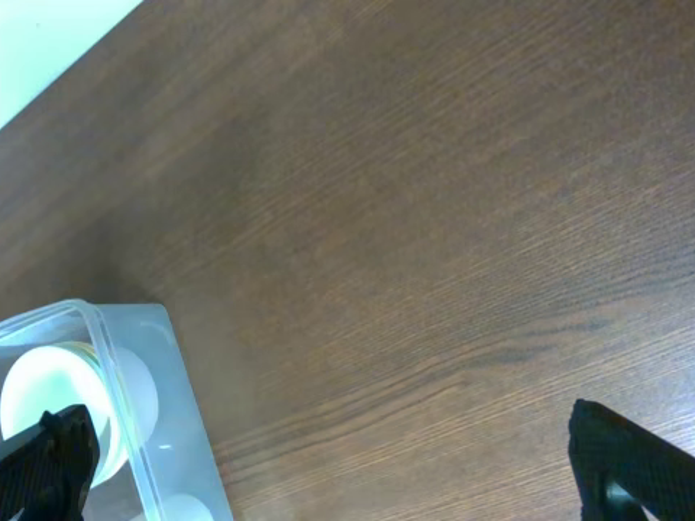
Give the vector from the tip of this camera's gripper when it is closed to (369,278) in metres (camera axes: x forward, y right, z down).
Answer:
(0.264, 0.022, -0.021)

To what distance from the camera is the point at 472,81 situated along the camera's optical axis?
0.337m

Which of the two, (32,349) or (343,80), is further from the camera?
(32,349)

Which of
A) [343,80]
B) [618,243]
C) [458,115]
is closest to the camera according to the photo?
[618,243]

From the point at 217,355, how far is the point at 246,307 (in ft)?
0.165

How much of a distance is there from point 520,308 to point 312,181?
181mm

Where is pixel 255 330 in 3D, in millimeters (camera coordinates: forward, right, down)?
(387, -77, 58)

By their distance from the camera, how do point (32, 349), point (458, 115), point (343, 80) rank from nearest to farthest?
point (458, 115)
point (343, 80)
point (32, 349)

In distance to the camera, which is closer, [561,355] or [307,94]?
[561,355]

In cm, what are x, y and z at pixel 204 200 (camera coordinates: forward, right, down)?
(40.1, -12.4, -5.2)

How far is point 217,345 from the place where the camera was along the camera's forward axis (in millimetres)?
397

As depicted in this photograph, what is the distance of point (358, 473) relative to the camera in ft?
1.186

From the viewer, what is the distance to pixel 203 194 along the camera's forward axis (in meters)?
0.401

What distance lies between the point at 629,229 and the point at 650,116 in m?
0.073

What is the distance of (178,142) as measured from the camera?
40.9 cm

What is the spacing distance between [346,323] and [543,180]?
0.173 m

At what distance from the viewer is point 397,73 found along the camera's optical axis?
1.157 ft

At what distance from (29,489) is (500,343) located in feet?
0.998

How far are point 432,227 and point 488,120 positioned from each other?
8.4 cm

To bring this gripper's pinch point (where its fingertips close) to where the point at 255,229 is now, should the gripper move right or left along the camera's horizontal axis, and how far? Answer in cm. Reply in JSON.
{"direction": "left", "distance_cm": 7.1}

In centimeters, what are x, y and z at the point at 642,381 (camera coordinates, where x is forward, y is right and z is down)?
(30.8, 18.7, 7.7)

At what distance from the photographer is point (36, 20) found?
39.4 cm

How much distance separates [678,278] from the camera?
303 millimetres

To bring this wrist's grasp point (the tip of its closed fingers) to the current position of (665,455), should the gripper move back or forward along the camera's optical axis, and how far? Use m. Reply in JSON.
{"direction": "back", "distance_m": 0.022}

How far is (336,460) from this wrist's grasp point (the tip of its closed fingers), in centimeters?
29.8

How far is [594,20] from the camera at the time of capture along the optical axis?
0.316 m
